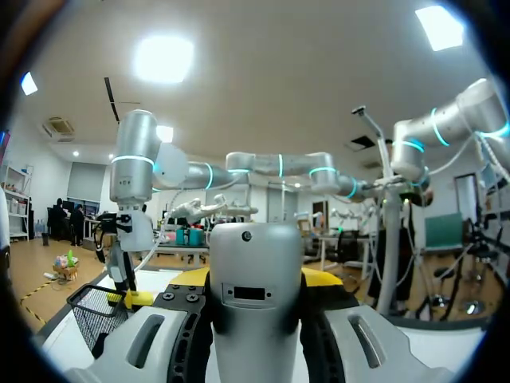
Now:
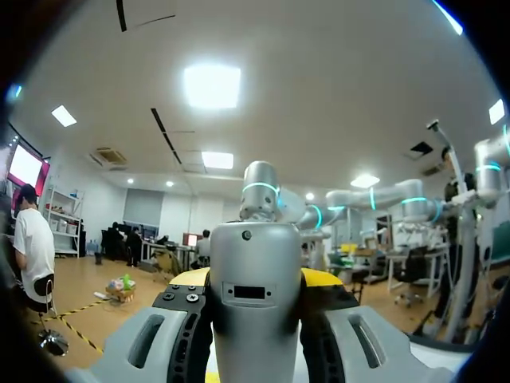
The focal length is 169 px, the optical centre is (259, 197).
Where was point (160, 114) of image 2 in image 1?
[112, 84]
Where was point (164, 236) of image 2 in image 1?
[104, 212]
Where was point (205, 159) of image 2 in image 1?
hidden
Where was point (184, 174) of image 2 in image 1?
hidden
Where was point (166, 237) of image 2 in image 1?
[105, 213]
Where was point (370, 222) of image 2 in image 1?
[305, 205]
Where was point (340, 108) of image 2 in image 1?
[282, 93]
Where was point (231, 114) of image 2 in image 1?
[176, 88]
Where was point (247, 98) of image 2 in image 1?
[194, 74]
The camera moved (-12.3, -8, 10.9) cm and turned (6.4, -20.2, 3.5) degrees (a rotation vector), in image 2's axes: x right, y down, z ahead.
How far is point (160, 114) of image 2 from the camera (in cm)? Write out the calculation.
Same point in image 1: (112, 84)
Lens distortion: too large to triangulate
Depth by eye ≈ 186.2 cm
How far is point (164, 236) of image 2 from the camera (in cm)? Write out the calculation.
Same point in image 1: (104, 212)
Lens distortion: too large to triangulate
Depth by eye ≈ 429.6 cm
